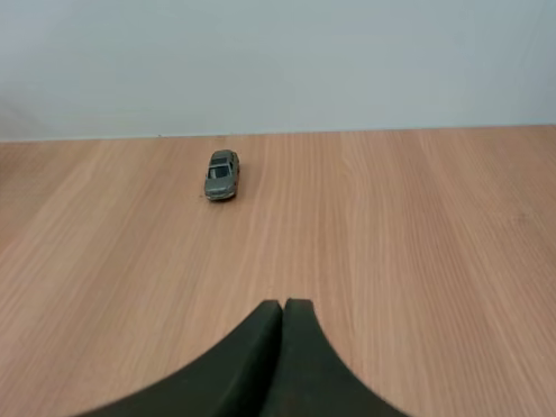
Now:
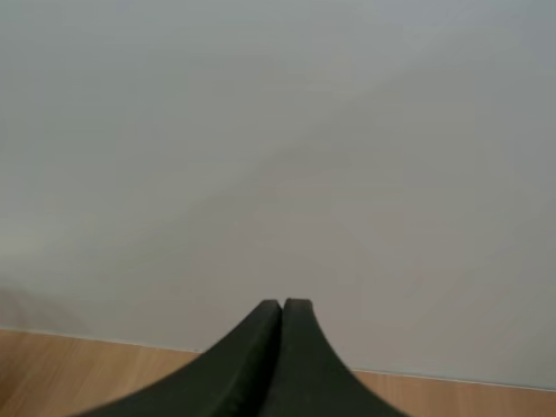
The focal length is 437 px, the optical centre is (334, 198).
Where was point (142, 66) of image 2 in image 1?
out of view
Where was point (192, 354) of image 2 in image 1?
[155, 139]
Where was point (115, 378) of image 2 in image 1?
[78, 160]
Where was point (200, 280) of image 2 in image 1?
[150, 36]
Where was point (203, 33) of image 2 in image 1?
out of view
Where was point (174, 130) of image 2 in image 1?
out of view
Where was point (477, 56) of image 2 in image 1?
out of view
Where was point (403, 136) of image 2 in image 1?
out of view
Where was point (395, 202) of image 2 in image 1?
out of view
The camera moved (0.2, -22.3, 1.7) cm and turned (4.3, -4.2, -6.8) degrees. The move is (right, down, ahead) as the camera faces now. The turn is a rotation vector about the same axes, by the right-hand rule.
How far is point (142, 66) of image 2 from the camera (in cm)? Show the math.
Match in image 1: out of view, so can't triangulate
Estimated depth ≈ 31.6 cm
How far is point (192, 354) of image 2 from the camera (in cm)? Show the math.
Match in image 1: (155, 139)
Lens distortion: small
Without the rotation = (155, 139) rotated by (-4.3, 4.2, 6.8) degrees = (199, 155)
Disparity in y = 155 - 354 = -199 px
Pixels from centre = 155 - 198 = -43 px
Depth = (focal length * move down - pixels from centre * move ahead) / disparity = (437 * (-22.3) - (-43) * 1.7) / (-199) = (-9745.1 - (-73.1)) / (-199) = -9672 / (-199) = 48.6 cm
